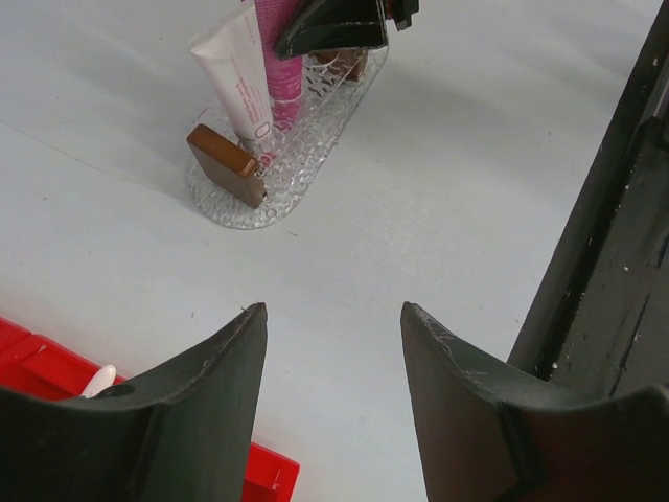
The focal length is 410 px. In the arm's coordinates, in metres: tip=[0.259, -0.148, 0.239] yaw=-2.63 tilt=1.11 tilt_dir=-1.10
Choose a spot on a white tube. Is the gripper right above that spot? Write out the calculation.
White tube: at (228, 52)
Going straight down, the gripper lands at: (319, 331)
Gap right in the image ≈ -0.061 m
Gap up in the image ≈ 0.166 m
Image right, in the arm's axes = (cos(yaw), sin(yaw)) = (cos(-2.63), sin(-2.63)) = (-0.872, -0.490)
Image up, in the arm's axes = (-sin(yaw), cos(yaw)) = (0.490, -0.872)
Move = gap right × image right + gap up × image up = -0.061 × (-0.872, -0.490) + 0.166 × (0.490, -0.872) = (0.135, -0.115) m
Target = tip + move = (0.259, -0.148) + (0.135, -0.115) = (0.394, -0.263) m
Length of the move = √(0.135² + (-0.115)²) = 0.177 m
Lined up (within 0.02 m)? 0.177 ≥ 0.02, so no
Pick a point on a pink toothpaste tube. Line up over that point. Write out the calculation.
Pink toothpaste tube: at (284, 68)
Going straight down, the gripper lands at: (319, 331)
Gap right in the image ≈ -0.029 m
Gap up in the image ≈ 0.196 m
Image right, in the arm's axes = (cos(yaw), sin(yaw)) = (cos(-2.63), sin(-2.63)) = (-0.872, -0.490)
Image up, in the arm's axes = (-sin(yaw), cos(yaw)) = (0.490, -0.872)
Move = gap right × image right + gap up × image up = -0.029 × (-0.872, -0.490) + 0.196 × (0.490, -0.872) = (0.121, -0.157) m
Target = tip + move = (0.259, -0.148) + (0.121, -0.157) = (0.380, -0.305) m
Length of the move = √(0.121² + (-0.157)²) = 0.198 m
Lined up to begin with (within 0.02 m)? 0.198 ≥ 0.02, so no
